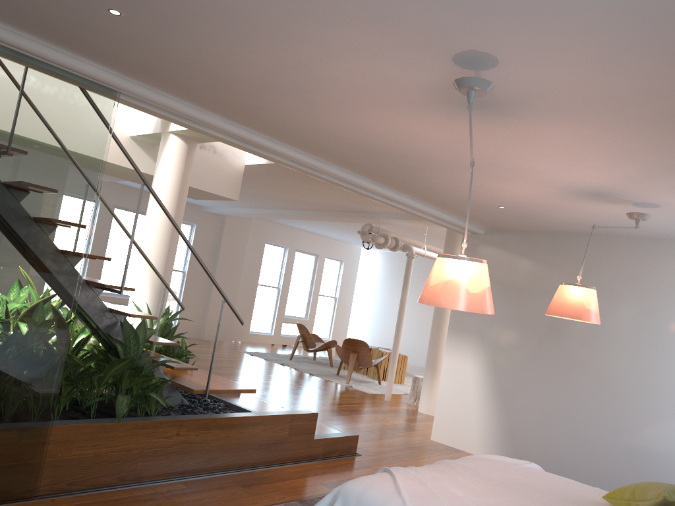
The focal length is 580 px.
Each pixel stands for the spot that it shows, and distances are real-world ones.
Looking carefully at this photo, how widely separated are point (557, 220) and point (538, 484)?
2788mm

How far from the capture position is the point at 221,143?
21.8 ft

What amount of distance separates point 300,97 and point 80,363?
82.5 inches

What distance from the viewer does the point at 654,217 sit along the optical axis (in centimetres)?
441

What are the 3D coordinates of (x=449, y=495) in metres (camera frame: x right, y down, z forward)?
(0.50, 1.07, 2.57)

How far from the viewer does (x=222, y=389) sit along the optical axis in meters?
4.33

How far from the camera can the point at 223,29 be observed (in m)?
2.39

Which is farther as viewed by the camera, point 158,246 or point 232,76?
point 158,246

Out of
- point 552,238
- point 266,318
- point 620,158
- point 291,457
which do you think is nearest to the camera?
point 620,158

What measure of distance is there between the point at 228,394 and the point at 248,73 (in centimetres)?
331

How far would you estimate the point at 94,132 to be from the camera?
3.23 metres

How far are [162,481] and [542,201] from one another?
11.1 ft

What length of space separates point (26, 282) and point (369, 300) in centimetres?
1334

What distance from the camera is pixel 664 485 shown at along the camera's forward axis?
8.74ft

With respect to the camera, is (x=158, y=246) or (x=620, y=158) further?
(x=158, y=246)

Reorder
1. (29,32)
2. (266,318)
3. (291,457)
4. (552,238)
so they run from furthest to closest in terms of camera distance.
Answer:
(266,318)
(552,238)
(291,457)
(29,32)

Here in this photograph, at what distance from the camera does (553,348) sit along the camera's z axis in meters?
5.64

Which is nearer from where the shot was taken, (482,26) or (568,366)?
(482,26)

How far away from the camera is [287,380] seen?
28.6ft

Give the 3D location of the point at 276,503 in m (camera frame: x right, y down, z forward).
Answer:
(-0.39, 1.59, 3.71)

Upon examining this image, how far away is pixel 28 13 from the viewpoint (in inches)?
101

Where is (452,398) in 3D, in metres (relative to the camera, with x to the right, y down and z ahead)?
(1.23, 1.56, 6.26)

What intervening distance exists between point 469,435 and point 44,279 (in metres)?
4.51
